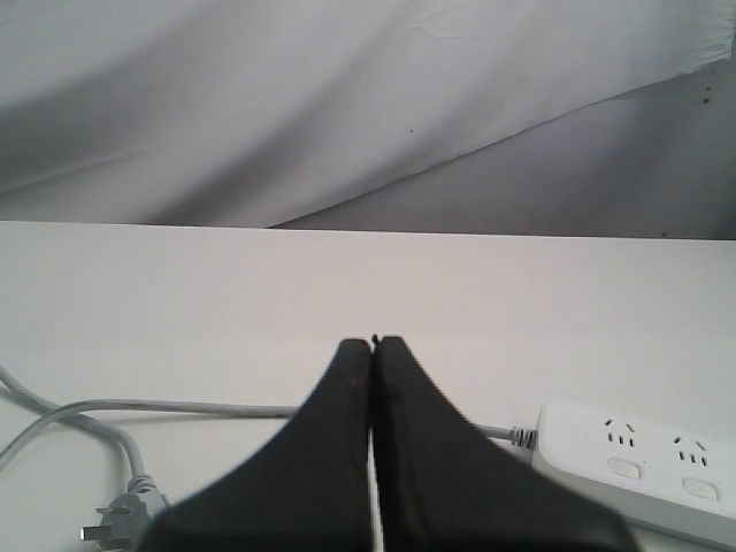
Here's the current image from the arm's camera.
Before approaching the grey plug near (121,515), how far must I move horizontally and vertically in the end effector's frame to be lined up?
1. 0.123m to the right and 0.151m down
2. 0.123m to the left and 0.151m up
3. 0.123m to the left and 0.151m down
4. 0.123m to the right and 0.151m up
3

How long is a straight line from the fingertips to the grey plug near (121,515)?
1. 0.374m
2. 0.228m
2

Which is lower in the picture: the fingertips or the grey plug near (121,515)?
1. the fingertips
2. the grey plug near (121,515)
2

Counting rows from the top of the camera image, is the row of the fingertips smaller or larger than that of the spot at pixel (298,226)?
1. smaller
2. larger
2

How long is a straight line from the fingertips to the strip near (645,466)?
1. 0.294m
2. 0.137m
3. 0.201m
1

